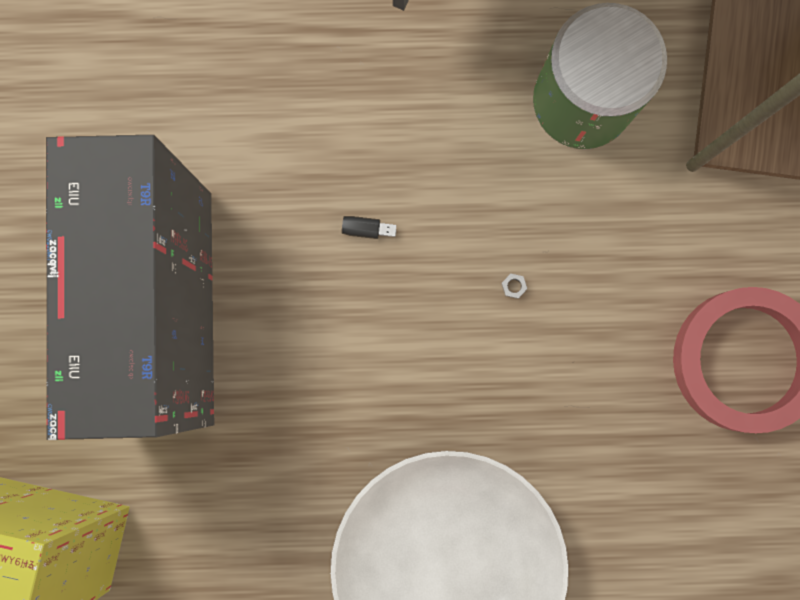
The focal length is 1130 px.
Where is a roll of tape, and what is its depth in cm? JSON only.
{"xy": [692, 364], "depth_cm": 79.1}
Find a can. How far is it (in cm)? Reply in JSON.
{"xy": [599, 75], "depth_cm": 72.0}
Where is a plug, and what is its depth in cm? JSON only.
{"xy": [366, 227], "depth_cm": 81.2}
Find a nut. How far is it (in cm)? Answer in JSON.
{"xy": [519, 280], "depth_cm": 81.2}
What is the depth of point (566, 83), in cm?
71.9
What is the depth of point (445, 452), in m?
0.769
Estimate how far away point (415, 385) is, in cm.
81.4
